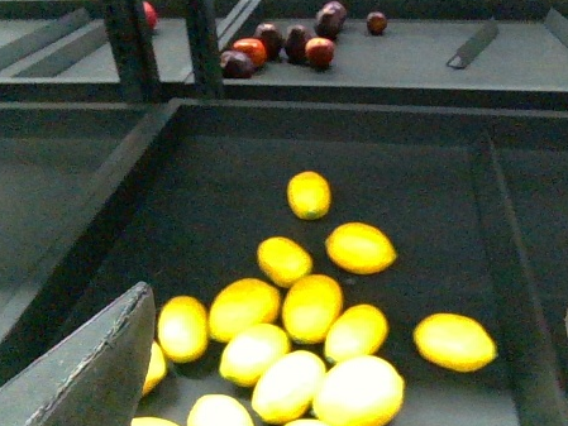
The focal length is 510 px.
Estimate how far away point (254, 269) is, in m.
0.670
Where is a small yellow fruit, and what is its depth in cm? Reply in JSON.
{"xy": [452, 340], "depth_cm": 51.8}
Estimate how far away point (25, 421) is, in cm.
6.4
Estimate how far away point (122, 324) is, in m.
0.084
